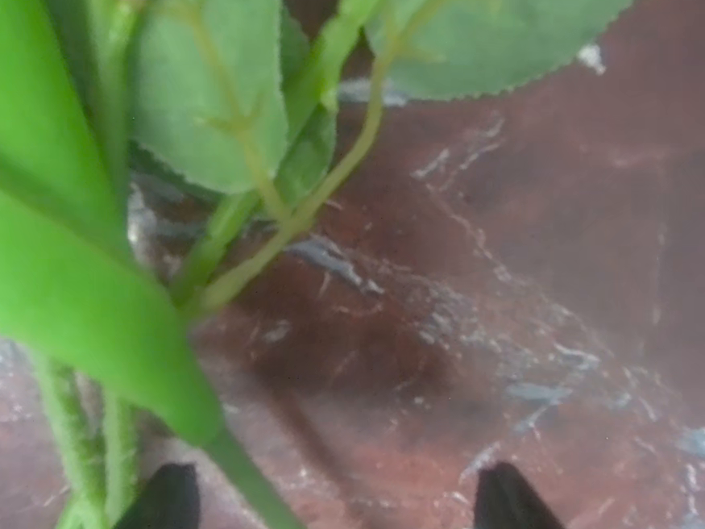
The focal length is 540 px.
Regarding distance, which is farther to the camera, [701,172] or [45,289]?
[701,172]

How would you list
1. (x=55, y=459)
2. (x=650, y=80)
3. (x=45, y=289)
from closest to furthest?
(x=45, y=289) < (x=650, y=80) < (x=55, y=459)

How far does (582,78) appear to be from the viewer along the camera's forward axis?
8.9cm

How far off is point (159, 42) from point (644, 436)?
122mm

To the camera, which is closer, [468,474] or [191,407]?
[191,407]

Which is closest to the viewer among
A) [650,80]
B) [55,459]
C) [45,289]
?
[45,289]

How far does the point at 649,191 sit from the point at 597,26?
3.3 cm

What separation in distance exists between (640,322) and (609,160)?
0.112 feet

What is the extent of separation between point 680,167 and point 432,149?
4.6 cm

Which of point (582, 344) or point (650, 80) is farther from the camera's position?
point (582, 344)

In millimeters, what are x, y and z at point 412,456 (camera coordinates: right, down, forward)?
(12, 36, 121)

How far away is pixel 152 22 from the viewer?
68mm

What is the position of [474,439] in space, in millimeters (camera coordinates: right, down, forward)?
(25, 33, 121)

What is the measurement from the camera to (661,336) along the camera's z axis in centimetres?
11.5

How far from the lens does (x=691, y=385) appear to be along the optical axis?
0.12 meters

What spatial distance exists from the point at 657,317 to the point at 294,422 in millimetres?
75

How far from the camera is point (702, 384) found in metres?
0.12

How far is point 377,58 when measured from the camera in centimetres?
8.1

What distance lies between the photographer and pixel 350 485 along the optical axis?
0.403 feet

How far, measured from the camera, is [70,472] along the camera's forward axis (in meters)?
0.10

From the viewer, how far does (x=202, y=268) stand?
92 mm

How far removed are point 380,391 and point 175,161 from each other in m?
0.06

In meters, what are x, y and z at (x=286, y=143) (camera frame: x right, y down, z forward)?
(-0.010, -0.016, 0.076)
